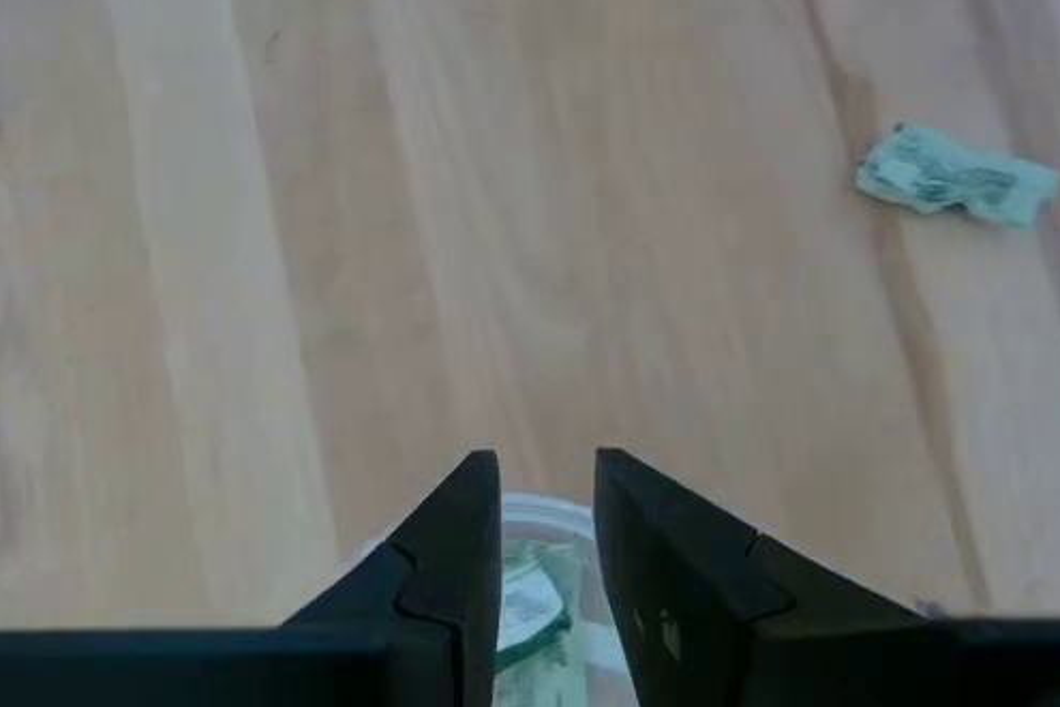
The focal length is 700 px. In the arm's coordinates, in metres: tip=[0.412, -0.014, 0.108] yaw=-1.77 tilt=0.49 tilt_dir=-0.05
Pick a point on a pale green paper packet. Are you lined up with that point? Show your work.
Pale green paper packet: at (926, 172)
Spot straight below the gripper: (539, 458)
Gap right in the picture ≈ 0.118 m
Gap up in the picture ≈ 0.085 m
Picture right, in the arm's axes = (cos(yaw), sin(yaw)) = (cos(-1.77), sin(-1.77)) = (-0.198, -0.980)
Picture up, in the arm's axes = (-sin(yaw), cos(yaw)) = (0.980, -0.198)
Move = gap right × picture right + gap up × picture up = 0.118 × (-0.198, -0.980) + 0.085 × (0.980, -0.198) = (0.060, -0.132) m
Target = tip + move = (0.412, -0.014) + (0.060, -0.132) = (0.472, -0.146) m
Length of the move = √(0.060² + (-0.132)²) = 0.145 m
Lined up (within 0.02 m)? 0.145 ≥ 0.02, so no
